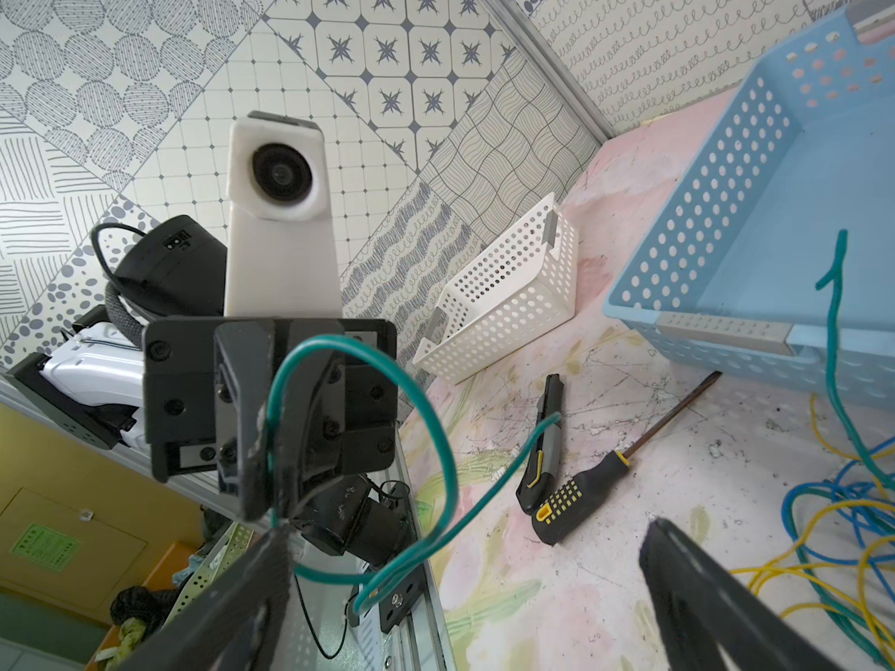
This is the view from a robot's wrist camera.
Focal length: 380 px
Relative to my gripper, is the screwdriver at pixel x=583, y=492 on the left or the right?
right
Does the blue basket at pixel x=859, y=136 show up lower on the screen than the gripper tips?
no
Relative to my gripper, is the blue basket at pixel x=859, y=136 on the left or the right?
right
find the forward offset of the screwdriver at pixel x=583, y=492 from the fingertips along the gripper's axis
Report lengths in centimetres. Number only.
15.2
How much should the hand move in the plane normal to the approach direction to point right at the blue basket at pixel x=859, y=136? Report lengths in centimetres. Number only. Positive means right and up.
32.9, 8.2
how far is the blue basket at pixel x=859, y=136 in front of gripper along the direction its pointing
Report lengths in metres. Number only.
0.289
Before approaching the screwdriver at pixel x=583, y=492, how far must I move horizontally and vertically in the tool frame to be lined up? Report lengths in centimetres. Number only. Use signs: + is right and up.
9.3, -15.6
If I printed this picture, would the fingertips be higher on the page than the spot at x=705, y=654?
yes
